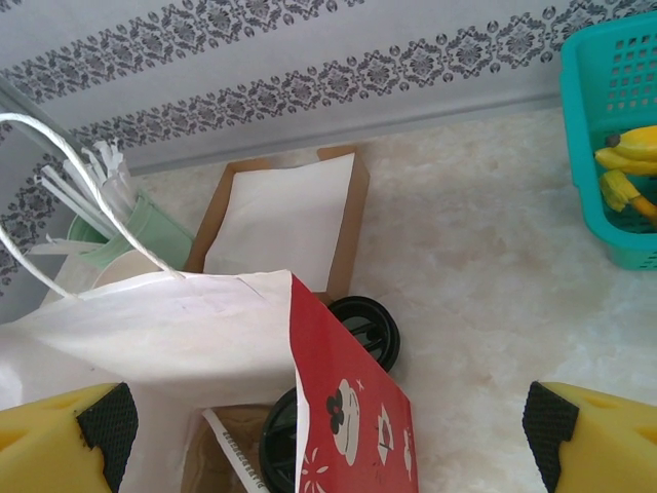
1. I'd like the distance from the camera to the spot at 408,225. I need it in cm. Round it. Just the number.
49
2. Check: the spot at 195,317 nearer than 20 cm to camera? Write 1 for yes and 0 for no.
0
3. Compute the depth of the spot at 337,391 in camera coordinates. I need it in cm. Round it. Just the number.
19
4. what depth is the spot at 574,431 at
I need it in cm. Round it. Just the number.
8
